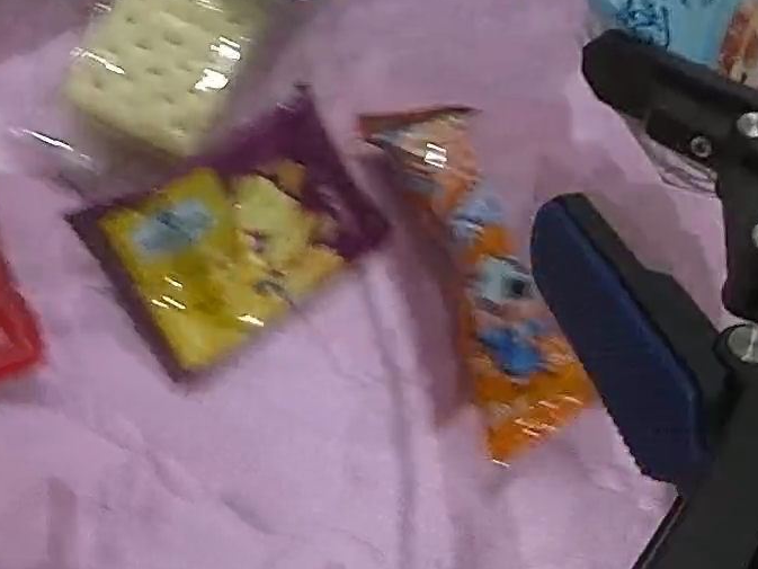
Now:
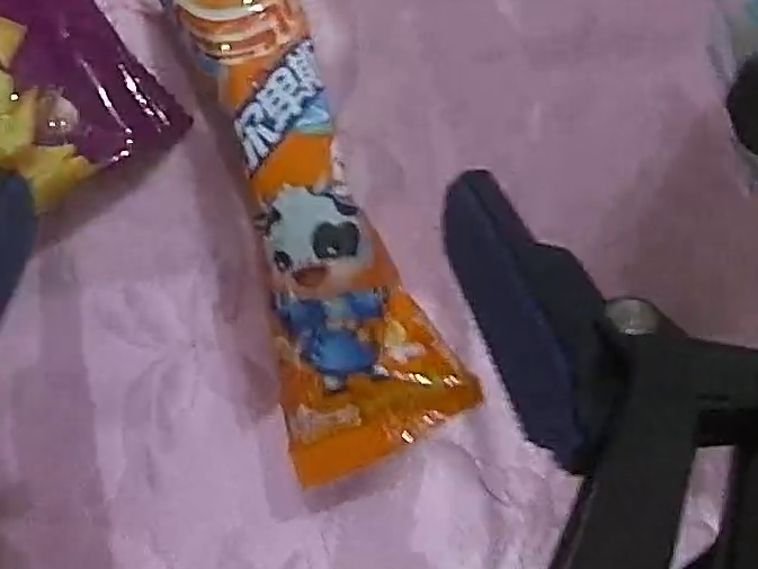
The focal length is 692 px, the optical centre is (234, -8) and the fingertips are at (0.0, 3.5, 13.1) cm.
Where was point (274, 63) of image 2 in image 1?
[469, 182]
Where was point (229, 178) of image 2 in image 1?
[421, 266]
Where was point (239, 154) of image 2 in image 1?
[446, 241]
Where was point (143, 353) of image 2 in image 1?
[367, 389]
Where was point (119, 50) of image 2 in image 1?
[350, 182]
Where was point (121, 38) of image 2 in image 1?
[350, 174]
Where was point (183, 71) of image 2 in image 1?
[391, 195]
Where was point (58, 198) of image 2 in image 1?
[317, 286]
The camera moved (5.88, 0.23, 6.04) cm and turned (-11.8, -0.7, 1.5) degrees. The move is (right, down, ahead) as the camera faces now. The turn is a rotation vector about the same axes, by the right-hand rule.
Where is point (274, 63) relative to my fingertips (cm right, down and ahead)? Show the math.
In image 1: (469, 182)
Lens distortion: too large to triangulate
Depth ≈ 11.8 cm
Right of the camera = (x − centre x) × depth / focal length = (274 − 234) × 11.8 / 692 = 0.7 cm
Down from the camera = (y − centre y) × depth / focal length = (63 − (-8)) × 11.8 / 692 = 1.2 cm
From the fingertips = (right, down, depth) − fingertips = (0.7, 1.2, 11.8) − (0.0, 3.5, 13.1) = (0.7, -2.3, -1.3) cm
Between the fingers? no
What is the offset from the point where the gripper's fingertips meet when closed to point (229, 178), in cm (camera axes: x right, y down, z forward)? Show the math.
In image 1: (421, 266)
Lens distortion: too large to triangulate
Depth ≈ 13.4 cm
Right of the camera = (x − centre x) × depth / focal length = (229 − 234) × 13.4 / 692 = -0.1 cm
Down from the camera = (y − centre y) × depth / focal length = (178 − (-8)) × 13.4 / 692 = 3.6 cm
From the fingertips = (right, down, depth) − fingertips = (-0.1, 3.6, 13.4) − (0.0, 3.5, 13.1) = (-0.1, 0.1, 0.3) cm
Between the fingers? yes
